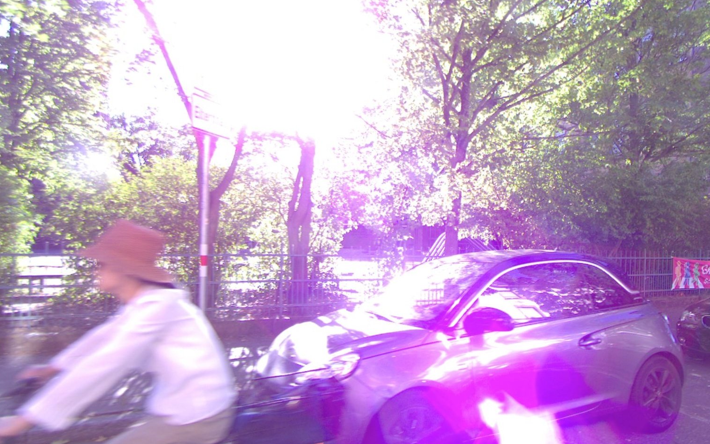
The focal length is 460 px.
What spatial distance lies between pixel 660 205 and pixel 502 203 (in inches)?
153

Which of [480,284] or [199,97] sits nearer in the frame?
[480,284]

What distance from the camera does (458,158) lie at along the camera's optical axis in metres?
9.36

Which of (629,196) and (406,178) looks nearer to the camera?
(406,178)

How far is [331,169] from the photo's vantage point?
10.2 m

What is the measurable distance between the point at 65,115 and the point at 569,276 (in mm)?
17793

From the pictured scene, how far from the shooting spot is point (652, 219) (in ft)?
33.4

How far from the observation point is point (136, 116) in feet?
234

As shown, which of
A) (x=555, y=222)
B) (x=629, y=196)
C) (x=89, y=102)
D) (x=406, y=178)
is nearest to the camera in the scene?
(x=406, y=178)

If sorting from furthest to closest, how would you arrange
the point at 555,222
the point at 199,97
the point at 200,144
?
1. the point at 555,222
2. the point at 200,144
3. the point at 199,97

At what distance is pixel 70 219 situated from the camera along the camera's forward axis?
28.2 ft

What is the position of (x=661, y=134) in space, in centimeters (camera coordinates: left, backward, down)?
(-744, -1069, -204)

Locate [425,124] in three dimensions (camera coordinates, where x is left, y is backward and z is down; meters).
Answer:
(-1.19, -7.75, -1.57)

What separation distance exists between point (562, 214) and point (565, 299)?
526cm

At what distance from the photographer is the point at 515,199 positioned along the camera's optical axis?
900cm

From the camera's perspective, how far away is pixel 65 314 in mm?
6530

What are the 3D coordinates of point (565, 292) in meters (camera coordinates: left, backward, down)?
(-2.14, -4.52, 0.69)

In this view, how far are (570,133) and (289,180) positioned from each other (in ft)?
22.2

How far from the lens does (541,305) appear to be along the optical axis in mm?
3682

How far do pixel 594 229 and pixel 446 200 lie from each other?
5110 millimetres

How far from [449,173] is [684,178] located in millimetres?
5114

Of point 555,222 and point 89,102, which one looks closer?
point 555,222

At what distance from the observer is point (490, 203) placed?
9524 millimetres
